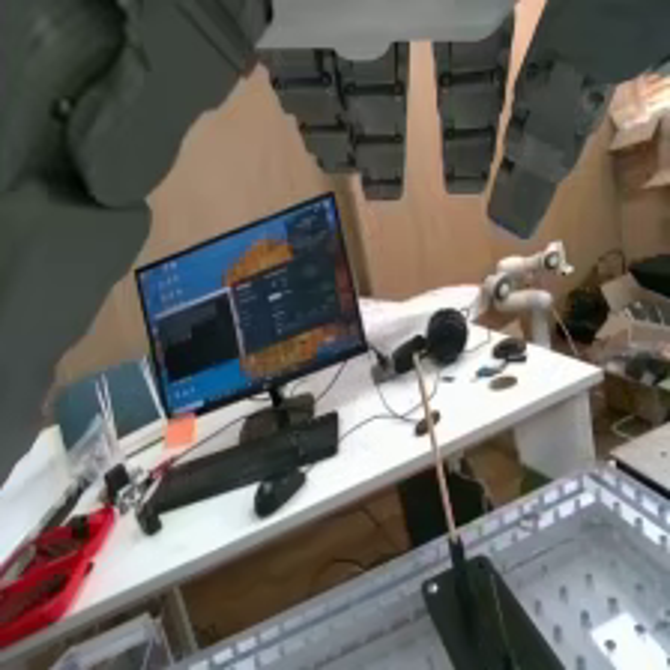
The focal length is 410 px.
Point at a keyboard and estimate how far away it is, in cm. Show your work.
Location: (300, 444)
Opposite edges: (151, 495), (336, 433)
Span in the image = sqrt((336 - 151)**2 + (495 - 433)**2) = 195 px
Actual span ~ 44.1 cm
Distance from the camera = focal length * actual span / span in the image = 410 * 44.1 / 195 = 92.7 cm
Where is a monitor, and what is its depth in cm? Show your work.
Location: (267, 303)
Opposite edges: (152, 349), (350, 272)
Span in the image = sqrt((350 - 152)**2 + (349 - 272)**2) = 212 px
Actual span ~ 53.8 cm
Distance from the camera = focal length * actual span / span in the image = 410 * 53.8 / 212 = 104.0 cm
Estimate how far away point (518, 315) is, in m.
2.811
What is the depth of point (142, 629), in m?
0.380
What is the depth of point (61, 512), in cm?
114.0
